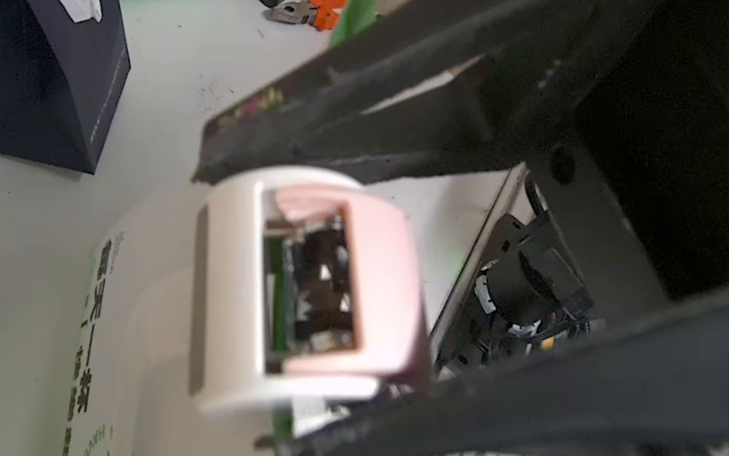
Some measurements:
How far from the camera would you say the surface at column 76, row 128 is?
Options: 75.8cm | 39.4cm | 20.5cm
39.4cm
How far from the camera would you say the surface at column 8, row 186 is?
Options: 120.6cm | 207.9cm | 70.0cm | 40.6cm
40.6cm
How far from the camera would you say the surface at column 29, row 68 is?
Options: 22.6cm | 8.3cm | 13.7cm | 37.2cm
37.2cm
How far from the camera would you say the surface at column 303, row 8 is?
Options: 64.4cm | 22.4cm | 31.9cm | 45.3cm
64.4cm
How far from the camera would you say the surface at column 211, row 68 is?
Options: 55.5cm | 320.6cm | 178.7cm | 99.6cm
55.5cm
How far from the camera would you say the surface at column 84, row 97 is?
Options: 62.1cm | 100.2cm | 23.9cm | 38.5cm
38.5cm
